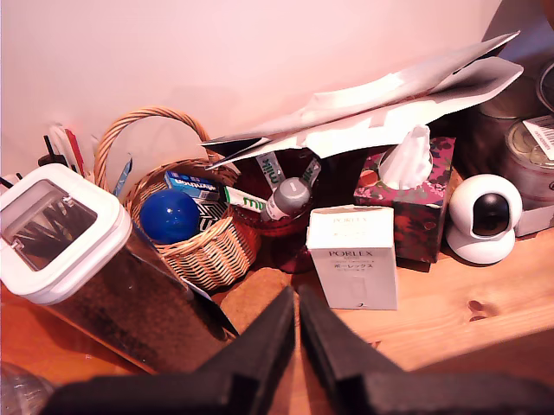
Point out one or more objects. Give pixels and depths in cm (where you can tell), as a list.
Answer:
- white box [353, 258]
- blue ball [170, 216]
- tissue box [416, 191]: 44.9 cm
- white-lidded clear container [65, 238]
- wicker basket [203, 246]

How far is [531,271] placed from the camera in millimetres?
490

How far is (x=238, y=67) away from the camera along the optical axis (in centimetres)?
52.7

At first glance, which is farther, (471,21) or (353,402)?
(471,21)

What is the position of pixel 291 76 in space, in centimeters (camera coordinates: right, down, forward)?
(1.6, -18.0, 54.5)

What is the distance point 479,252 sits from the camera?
1.643 feet

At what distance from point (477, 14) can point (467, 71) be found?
19.2cm

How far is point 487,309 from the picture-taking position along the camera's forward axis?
47.5 cm

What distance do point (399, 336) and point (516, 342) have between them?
126mm

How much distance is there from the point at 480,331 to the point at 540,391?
0.470 m

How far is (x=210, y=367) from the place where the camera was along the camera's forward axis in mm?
81

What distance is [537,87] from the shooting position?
524 mm

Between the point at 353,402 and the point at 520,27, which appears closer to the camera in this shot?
the point at 353,402

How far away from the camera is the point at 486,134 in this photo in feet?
1.739

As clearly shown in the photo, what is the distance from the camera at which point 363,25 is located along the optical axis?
0.505 m

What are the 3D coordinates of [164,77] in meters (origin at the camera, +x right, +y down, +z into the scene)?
(-0.153, -0.172, 0.523)
